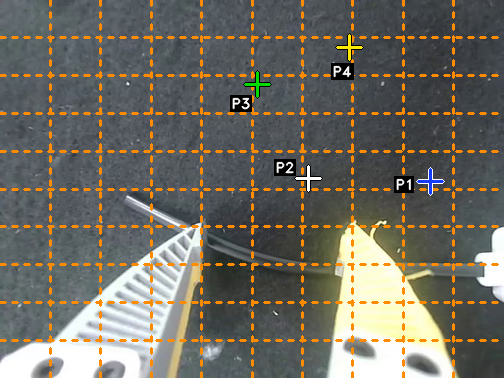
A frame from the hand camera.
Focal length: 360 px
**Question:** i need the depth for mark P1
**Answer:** 13.5 cm.

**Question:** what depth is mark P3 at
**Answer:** 13.1 cm.

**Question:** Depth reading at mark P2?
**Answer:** 13.3 cm.

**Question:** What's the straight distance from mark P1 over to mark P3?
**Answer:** 7.4 cm.

